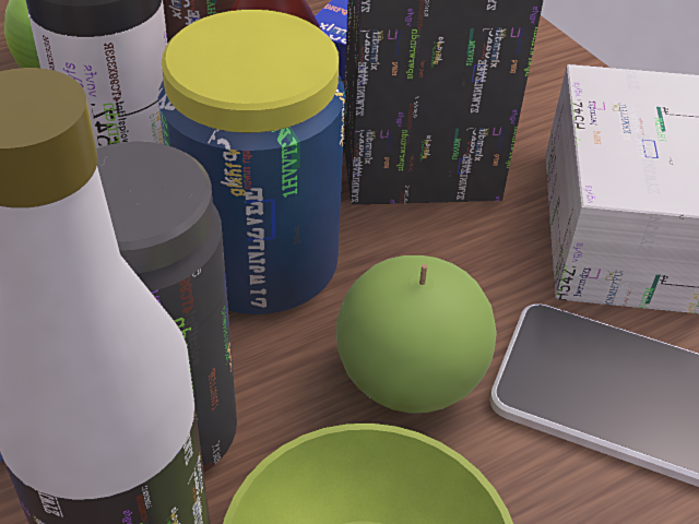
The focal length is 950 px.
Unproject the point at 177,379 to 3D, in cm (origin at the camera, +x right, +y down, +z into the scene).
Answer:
(-4.9, 3.3, 26.8)

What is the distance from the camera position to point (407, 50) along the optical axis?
1.523 feet

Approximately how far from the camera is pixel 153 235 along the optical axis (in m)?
0.305

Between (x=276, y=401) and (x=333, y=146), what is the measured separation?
0.120m

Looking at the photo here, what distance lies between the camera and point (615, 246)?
45.8 cm

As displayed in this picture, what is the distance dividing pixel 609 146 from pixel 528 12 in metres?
0.079

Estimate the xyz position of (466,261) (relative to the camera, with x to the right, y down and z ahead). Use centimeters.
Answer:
(6.3, 0.0, 50.6)

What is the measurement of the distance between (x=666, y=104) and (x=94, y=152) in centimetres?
36.7

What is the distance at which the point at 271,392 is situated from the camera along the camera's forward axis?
44.1 cm

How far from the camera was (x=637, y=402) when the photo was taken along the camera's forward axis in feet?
1.427

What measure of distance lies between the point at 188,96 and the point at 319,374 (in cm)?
14.6

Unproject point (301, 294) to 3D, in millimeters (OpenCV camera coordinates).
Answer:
(-24, 16, 467)

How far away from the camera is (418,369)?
15.48 inches

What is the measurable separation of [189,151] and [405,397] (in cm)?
14.0

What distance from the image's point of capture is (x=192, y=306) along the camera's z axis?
1.085 ft

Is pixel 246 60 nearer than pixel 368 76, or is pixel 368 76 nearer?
pixel 246 60

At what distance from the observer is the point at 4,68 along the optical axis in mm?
617

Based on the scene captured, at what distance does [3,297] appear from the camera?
0.237m

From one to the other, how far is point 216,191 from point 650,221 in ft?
0.661
